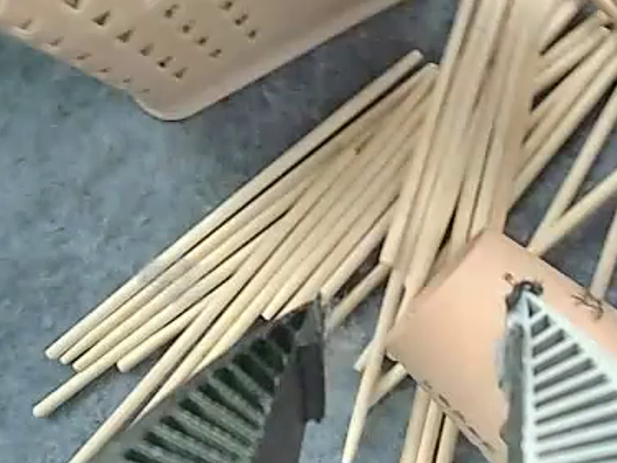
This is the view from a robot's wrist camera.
depth order pixel (509, 244) vs pixel (366, 229) - farther:
Pixel (366, 229)
pixel (540, 343) vs pixel (73, 411) nearer camera:
Pixel (540, 343)
depth reading for pixel (510, 33):
11 inches
nearest to cam (pixel (356, 256)|pixel (22, 10)):
Pixel (22, 10)
line length pixel (509, 244) to pixel (510, 33):
4 inches
3D distance between pixel (22, 10) and pixel (73, 411):
7 inches
